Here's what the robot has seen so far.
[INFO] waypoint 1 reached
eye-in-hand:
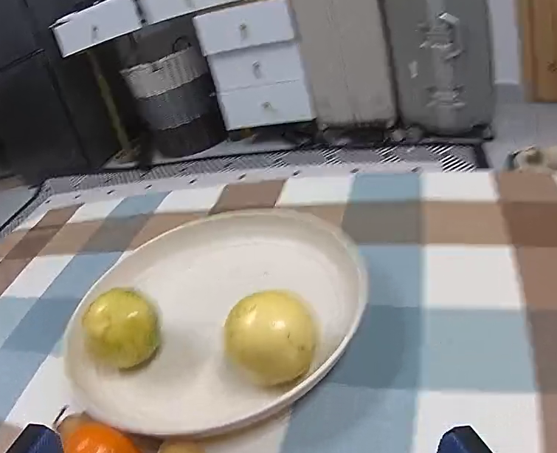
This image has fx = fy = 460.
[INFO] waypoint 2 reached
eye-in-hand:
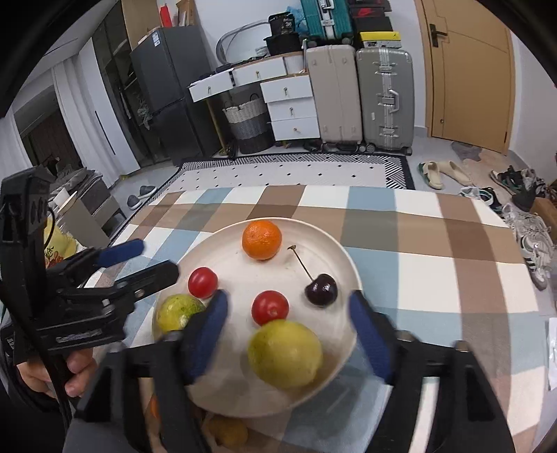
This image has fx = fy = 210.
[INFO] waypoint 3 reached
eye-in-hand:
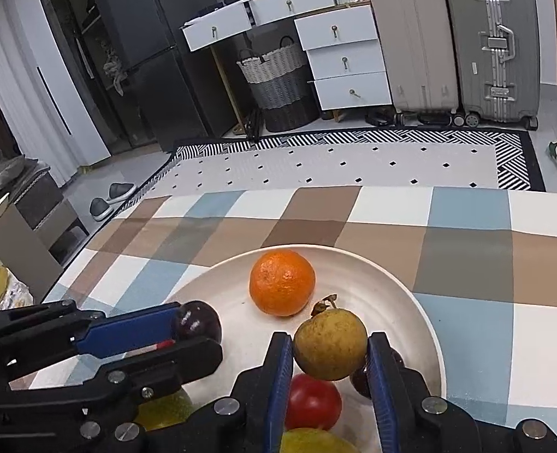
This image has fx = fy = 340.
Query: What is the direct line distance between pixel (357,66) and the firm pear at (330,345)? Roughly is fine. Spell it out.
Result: one thousand four hundred fifty-five millimetres
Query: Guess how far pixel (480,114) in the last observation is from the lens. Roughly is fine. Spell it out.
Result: one thousand one hundred sixty-six millimetres
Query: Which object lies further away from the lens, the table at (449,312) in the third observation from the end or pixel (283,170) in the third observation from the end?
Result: pixel (283,170) in the third observation from the end
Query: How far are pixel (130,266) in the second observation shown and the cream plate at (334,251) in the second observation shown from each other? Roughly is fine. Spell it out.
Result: three hundred fourteen millimetres
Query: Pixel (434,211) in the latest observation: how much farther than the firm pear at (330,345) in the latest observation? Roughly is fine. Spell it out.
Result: one hundred thirty-four millimetres
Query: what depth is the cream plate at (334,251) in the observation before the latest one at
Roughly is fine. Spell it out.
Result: one hundred ninety-four millimetres
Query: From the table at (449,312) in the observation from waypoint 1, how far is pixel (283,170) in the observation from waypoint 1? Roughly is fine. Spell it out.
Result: one thousand two hundred ninety-six millimetres
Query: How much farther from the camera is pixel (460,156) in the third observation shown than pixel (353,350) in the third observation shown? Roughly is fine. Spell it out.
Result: nine hundred fifty-three millimetres
